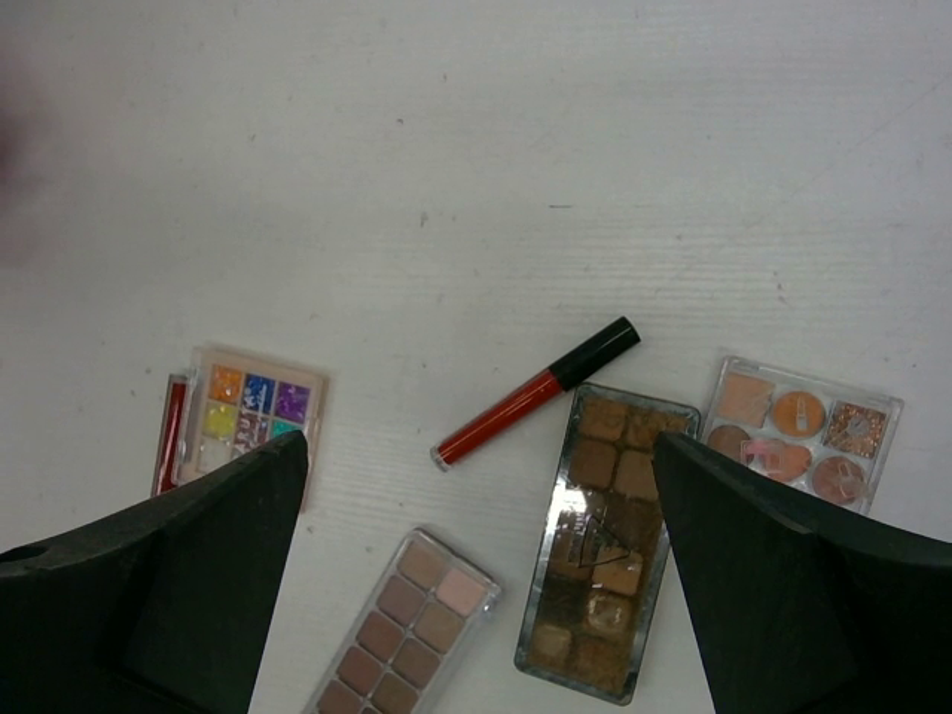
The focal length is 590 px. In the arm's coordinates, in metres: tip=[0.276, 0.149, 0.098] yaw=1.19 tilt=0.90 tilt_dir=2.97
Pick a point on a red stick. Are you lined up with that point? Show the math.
Red stick: pixel (534, 393)
Spot straight below the gripper: (544, 420)
Error right in the picture: about -0.003 m
Error up in the picture: about 0.012 m
Picture right, in the arm's axes = (cos(yaw), sin(yaw)) = (cos(1.19), sin(1.19)) = (0.372, 0.928)
Picture up, in the arm's axes = (-sin(yaw), cos(yaw)) = (-0.928, 0.372)
Move = error right * picture right + error up * picture up = -0.003 * (0.372, 0.928) + 0.012 * (-0.928, 0.372) = (-0.012, 0.002) m
Goal = tip + move = (0.276, 0.149) + (-0.012, 0.002) = (0.264, 0.151) m
Distance to move = sqrt((-0.012)^2 + 0.002^2) = 0.012 m
Lined up (within 0.02 m)? 0.012 < 0.02, so yes
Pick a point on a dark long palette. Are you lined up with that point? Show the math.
Dark long palette: pixel (609, 543)
Spot straight below the gripper: (544, 420)
Error right in the picture: about 0.027 m
Error up in the picture: about -0.052 m
Picture right, in the arm's axes = (cos(yaw), sin(yaw)) = (cos(1.19), sin(1.19)) = (0.372, 0.928)
Picture up, in the arm's axes = (-sin(yaw), cos(yaw)) = (-0.928, 0.372)
Move = error right * picture right + error up * picture up = 0.027 * (0.372, 0.928) + (-0.052) * (-0.928, 0.372) = (0.058, 0.006) m
Goal = tip + move = (0.276, 0.149) + (0.058, 0.006) = (0.334, 0.155) m
Distance to move = sqrt(0.058^2 + 0.006^2) = 0.058 m
Lined up (within 0.02 m)? 0.058 >= 0.02, so no
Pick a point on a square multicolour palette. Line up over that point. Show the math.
Square multicolour palette: pixel (249, 412)
Spot straight below the gripper: (544, 420)
Error right in the picture: about -0.146 m
Error up in the picture: about 0.003 m
Picture right, in the arm's axes = (cos(yaw), sin(yaw)) = (cos(1.19), sin(1.19)) = (0.372, 0.928)
Picture up, in the arm's axes = (-sin(yaw), cos(yaw)) = (-0.928, 0.372)
Move = error right * picture right + error up * picture up = -0.146 * (0.372, 0.928) + 0.003 * (-0.928, 0.372) = (-0.057, -0.134) m
Goal = tip + move = (0.276, 0.149) + (-0.057, -0.134) = (0.219, 0.015) m
Distance to move = sqrt((-0.057)^2 + (-0.134)^2) = 0.146 m
Lined up to begin with (within 0.02 m)? 0.146 >= 0.02, so no
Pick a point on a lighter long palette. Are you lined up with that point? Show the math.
Lighter long palette: pixel (405, 626)
Spot straight below the gripper: (544, 420)
Error right in the picture: about -0.066 m
Error up in the picture: about -0.096 m
Picture right, in the arm's axes = (cos(yaw), sin(yaw)) = (cos(1.19), sin(1.19)) = (0.372, 0.928)
Picture up, in the arm's axes = (-sin(yaw), cos(yaw)) = (-0.928, 0.372)
Move = error right * picture right + error up * picture up = -0.066 * (0.372, 0.928) + (-0.096) * (-0.928, 0.372) = (0.065, -0.097) m
Goal = tip + move = (0.276, 0.149) + (0.065, -0.097) = (0.341, 0.052) m
Distance to move = sqrt(0.065^2 + (-0.097)^2) = 0.117 m
Lined up (within 0.02 m)? 0.117 >= 0.02, so no
